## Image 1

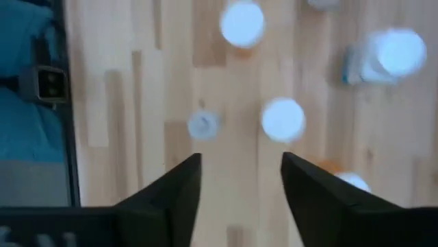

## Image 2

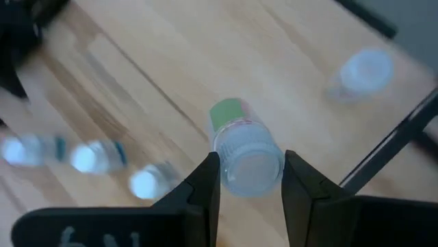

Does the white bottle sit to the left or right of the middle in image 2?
left
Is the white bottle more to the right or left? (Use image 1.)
right
